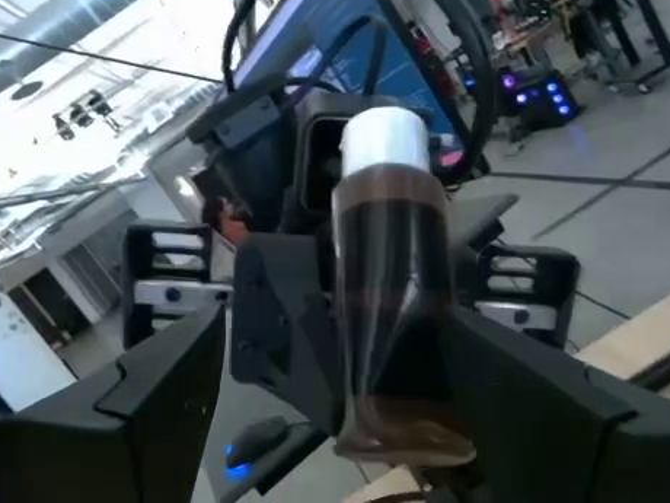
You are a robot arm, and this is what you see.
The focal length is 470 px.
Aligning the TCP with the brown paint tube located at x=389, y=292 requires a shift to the right.
